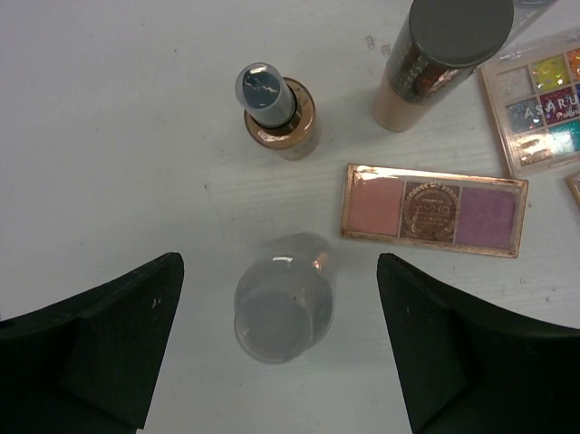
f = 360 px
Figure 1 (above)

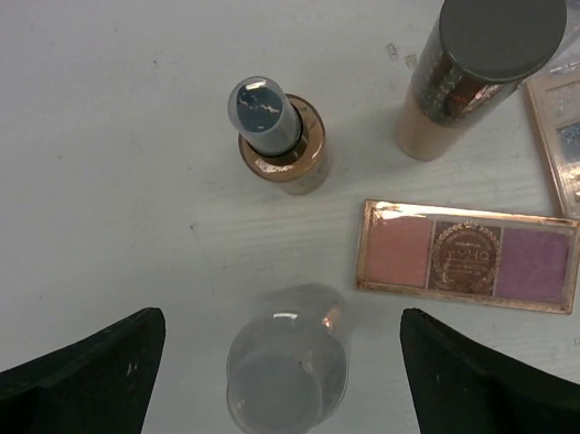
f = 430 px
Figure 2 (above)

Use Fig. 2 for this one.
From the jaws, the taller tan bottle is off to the right as seen in the photo.
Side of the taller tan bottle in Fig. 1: right.
